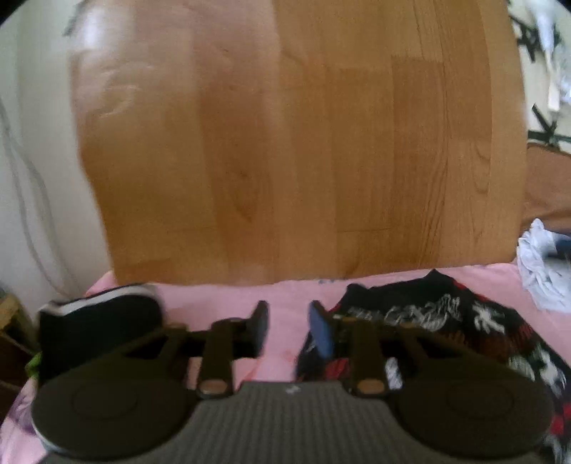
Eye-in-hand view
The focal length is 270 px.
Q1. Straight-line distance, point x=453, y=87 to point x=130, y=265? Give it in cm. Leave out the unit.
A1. 63.7

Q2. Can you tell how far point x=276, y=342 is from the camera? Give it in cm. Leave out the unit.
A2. 30.3

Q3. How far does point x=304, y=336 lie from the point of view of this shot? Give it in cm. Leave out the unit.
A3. 30.8

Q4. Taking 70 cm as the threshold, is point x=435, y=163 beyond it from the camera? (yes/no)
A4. no

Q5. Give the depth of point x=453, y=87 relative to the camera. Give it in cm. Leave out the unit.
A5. 29.6

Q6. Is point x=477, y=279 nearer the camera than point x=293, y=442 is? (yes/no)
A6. no

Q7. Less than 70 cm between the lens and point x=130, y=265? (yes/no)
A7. yes

